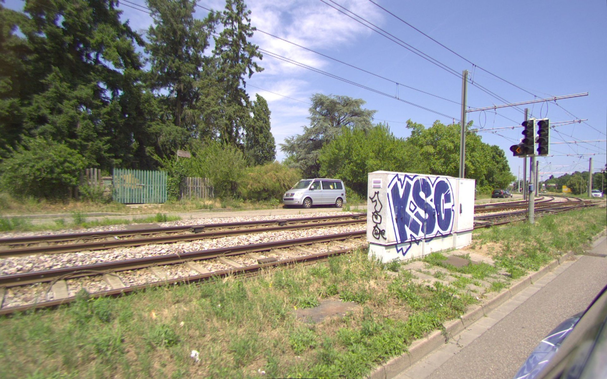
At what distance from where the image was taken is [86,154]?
18.1m

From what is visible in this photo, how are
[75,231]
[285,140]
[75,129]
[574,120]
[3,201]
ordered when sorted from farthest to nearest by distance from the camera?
[285,140], [574,120], [75,129], [3,201], [75,231]

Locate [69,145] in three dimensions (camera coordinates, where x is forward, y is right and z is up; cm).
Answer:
(1759, -1292, 220)

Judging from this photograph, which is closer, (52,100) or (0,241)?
(0,241)

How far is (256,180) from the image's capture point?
66.2 ft

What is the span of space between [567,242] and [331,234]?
18.0 ft

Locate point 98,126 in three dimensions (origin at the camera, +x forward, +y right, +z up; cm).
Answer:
(1949, -1246, 356)

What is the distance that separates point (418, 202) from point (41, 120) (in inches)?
870

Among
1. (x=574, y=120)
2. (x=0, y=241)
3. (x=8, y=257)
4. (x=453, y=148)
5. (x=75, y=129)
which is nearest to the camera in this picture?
(x=8, y=257)

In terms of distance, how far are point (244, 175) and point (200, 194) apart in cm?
295

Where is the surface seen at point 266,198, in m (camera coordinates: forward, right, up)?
(22.45, -2.38, -0.84)

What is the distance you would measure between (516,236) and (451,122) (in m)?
39.9

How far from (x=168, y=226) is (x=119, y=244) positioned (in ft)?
8.73

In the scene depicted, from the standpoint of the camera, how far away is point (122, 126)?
2188 centimetres

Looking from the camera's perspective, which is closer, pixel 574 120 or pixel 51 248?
pixel 51 248

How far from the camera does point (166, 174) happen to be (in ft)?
63.5

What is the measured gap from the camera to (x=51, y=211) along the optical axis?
13.7 meters

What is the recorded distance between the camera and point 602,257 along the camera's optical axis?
6.81m

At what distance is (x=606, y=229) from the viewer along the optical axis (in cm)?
1097

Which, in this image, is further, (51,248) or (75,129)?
(75,129)

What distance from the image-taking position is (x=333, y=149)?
27627mm

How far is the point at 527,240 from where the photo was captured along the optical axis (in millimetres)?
7042

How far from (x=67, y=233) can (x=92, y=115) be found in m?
14.5
